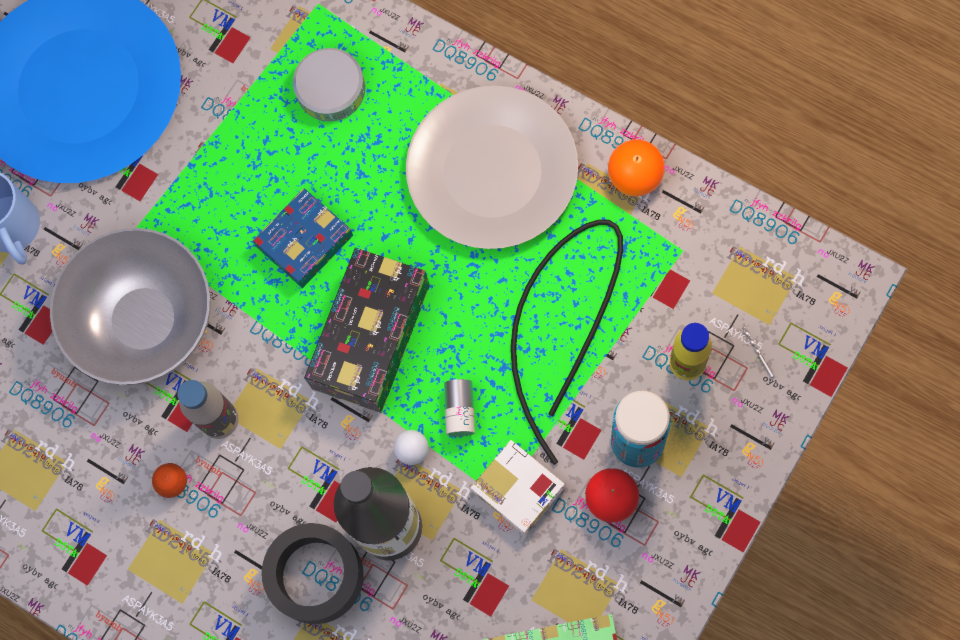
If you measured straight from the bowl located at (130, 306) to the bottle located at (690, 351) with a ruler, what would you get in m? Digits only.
0.67

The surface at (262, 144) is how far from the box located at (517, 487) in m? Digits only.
0.53

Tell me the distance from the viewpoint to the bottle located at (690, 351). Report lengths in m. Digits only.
1.84

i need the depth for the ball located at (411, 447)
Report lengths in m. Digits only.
1.90

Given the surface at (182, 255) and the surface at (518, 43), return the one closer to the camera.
surface at (182, 255)

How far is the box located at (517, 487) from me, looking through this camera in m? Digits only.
1.90

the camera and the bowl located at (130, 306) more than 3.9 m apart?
nope

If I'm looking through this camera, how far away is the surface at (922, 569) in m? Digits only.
2.60

